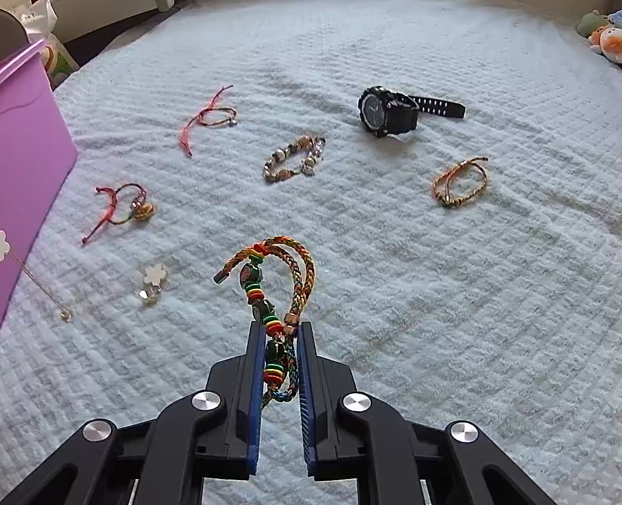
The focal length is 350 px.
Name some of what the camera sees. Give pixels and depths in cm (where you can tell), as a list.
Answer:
- black watch (389, 110): 32.9 cm
- pale blue blanket (446, 294): 23.8 cm
- braided beaded bracelet (276, 277)
- bead bracelet (293, 161)
- orange braided bracelet (459, 184)

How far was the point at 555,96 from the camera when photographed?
1.415ft

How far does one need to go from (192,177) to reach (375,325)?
23.6 cm

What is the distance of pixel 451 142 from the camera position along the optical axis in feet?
1.146

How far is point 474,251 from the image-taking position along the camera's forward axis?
0.843 feet

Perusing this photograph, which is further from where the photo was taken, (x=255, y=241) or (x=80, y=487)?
(x=255, y=241)

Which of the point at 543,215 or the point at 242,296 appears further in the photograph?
the point at 543,215

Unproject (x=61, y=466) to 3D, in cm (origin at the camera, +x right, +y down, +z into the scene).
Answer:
(-4.8, 4.3, 4.5)

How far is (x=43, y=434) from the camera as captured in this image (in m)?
0.178

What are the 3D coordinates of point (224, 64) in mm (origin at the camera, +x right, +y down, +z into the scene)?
(-142, -326, 524)

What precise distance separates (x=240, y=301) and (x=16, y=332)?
0.229 metres

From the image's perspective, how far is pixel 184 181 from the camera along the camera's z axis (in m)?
0.334

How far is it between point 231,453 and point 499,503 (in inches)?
2.32

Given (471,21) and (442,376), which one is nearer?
(442,376)

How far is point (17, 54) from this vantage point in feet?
0.912

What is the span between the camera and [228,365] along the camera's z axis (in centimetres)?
9.2

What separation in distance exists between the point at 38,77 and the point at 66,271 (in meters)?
0.253

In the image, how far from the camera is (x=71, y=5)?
2.253 feet
